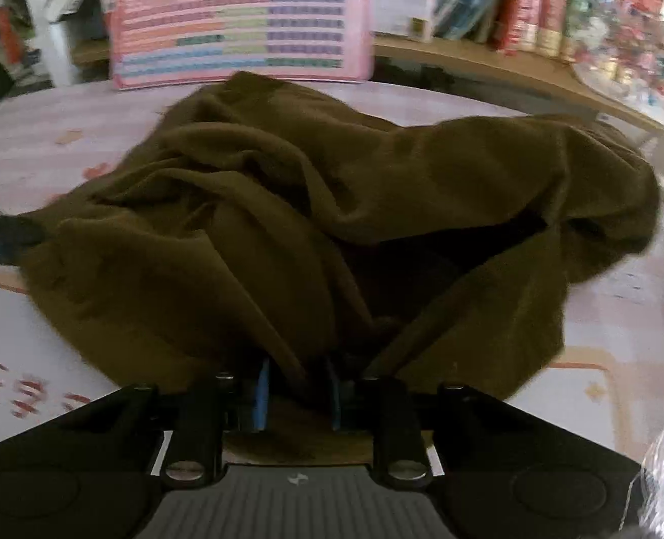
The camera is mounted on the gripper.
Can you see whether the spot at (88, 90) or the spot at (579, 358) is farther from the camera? spot at (88, 90)
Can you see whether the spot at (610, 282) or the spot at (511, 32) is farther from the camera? spot at (511, 32)
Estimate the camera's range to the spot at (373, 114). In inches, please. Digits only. 13.4
